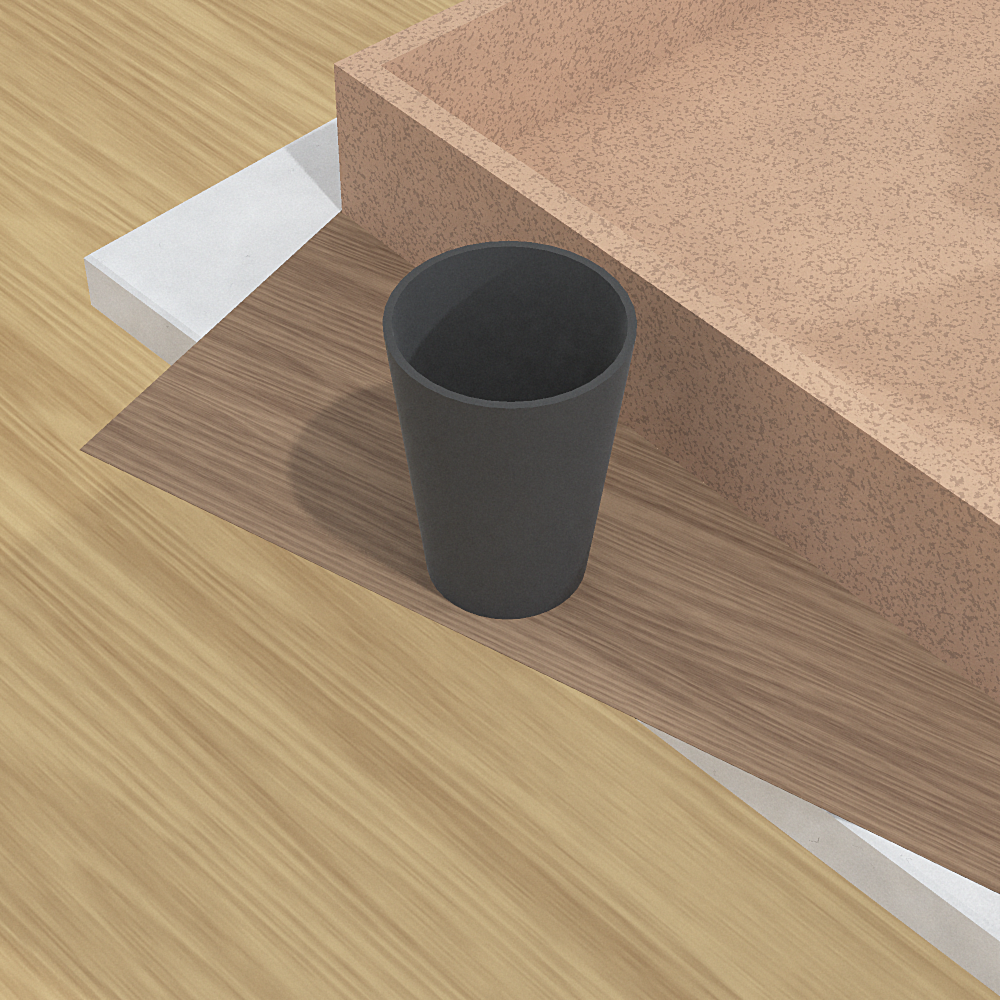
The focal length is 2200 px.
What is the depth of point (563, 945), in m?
1.453
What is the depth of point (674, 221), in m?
0.928
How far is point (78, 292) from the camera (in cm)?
191.2
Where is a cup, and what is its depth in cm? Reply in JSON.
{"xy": [500, 457], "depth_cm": 70.5}
